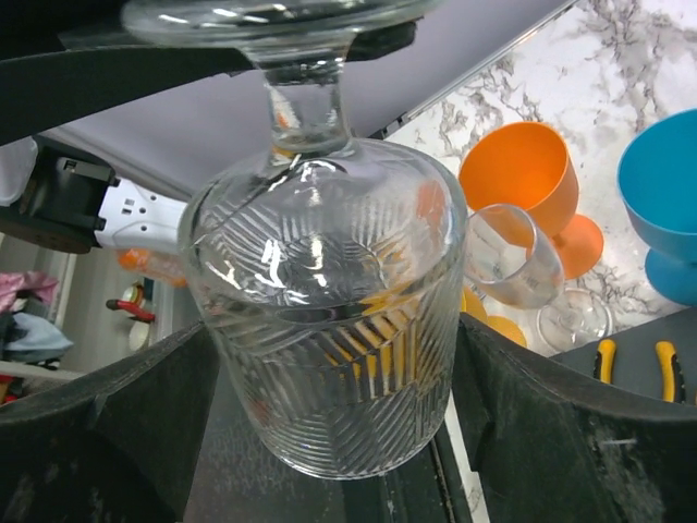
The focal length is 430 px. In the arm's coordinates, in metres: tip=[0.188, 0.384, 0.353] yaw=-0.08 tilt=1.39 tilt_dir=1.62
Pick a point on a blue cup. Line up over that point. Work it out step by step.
Blue cup: at (657, 177)
Spot straight below the gripper: (564, 420)
Error right in the picture ≈ 0.122 m
Error up in the picture ≈ 0.138 m
Picture right, in the arm's axes = (cos(yaw), sin(yaw)) = (cos(-0.08), sin(-0.08)) = (0.997, -0.080)
Picture up, in the arm's axes = (-sin(yaw), cos(yaw)) = (0.080, 0.997)
Move = error right × picture right + error up × picture up = 0.122 × (0.997, -0.080) + 0.138 × (0.080, 0.997) = (0.133, 0.128) m
Goal = tip + move = (0.188, 0.384) + (0.133, 0.128) = (0.321, 0.512) m
Length of the move = √(0.133² + 0.128²) = 0.185 m
Lined up before the move (within 0.02 m)? 0.185 ≥ 0.02, so no
